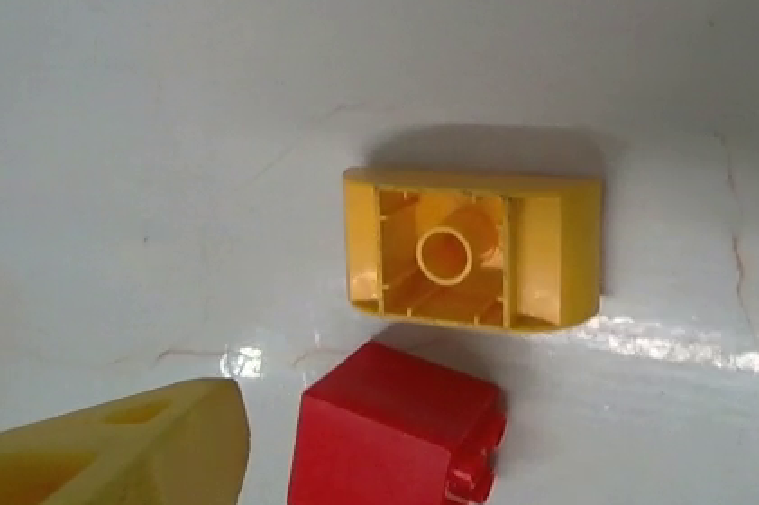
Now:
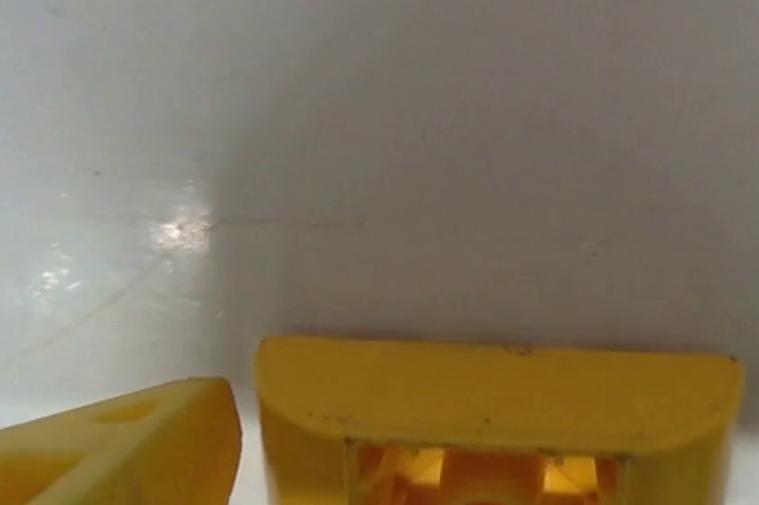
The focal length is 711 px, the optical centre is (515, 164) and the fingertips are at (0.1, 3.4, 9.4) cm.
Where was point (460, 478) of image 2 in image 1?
[434, 218]
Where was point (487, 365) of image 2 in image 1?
[460, 172]
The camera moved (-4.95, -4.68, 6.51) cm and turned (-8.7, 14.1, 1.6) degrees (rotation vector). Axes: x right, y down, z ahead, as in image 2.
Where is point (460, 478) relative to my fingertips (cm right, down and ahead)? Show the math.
Match in image 1: (434, 218)
Lens distortion: small
With the camera's turn undone = (434, 218) rotated by (8.7, -14.1, -1.6) degrees = (248, 114)
Disparity in y = 114 - 478 = -364 px
Pixels from centre = 114 - 164 = -50 px
Depth = (focal length · move down - pixels from centre · move ahead) / disparity = (711 · (-4.68) - (-50) · 6.51) / (-364) = (-3327.48 - (-325.5)) / (-364) = -3001.98 / (-364) = 8.2 cm
Right of the camera = (x - centre x) · depth / focal length = (460 - 515) · 8.2 / 711 = -0.6 cm
Down from the camera = (y - centre y) · depth / focal length = (478 - 164) · 8.2 / 711 = 3.6 cm
From the fingertips = (right, down, depth) - fingertips = (-0.6, 3.6, 8.2) - (0.1, 3.4, 9.4) = (-0.7, 0.2, -1.2) cm
Would the fingertips close on that exact spot? yes
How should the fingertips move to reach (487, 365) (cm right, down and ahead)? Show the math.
Match in image 1: (460, 172)
Lens distortion: small
With the camera's turn undone = (460, 172) rotated by (8.7, -14.1, -1.6) degrees = (274, 65)
Disparity in y = 65 - 365 = -300 px
Pixels from centre = 65 - 164 = -99 px
Depth = (focal length · move down - pixels from centre · move ahead) / disparity = (711 · (-4.68) - (-99) · 6.51) / (-300) = (-3327.48 - (-644.49)) / (-300) = -2682.99 / (-300) = 8.9 cm
Right of the camera = (x - centre x) · depth / focal length = (487 - 515) · 8.9 / 711 = -0.4 cm
Down from the camera = (y - centre y) · depth / focal length = (365 - 164) · 8.9 / 711 = 2.5 cm
From the fingertips = (right, down, depth) - fingertips = (-0.4, 2.5, 8.9) - (0.1, 3.4, 9.4) = (-0.5, -0.9, -0.5) cm
Would the fingertips close on that exact spot? yes
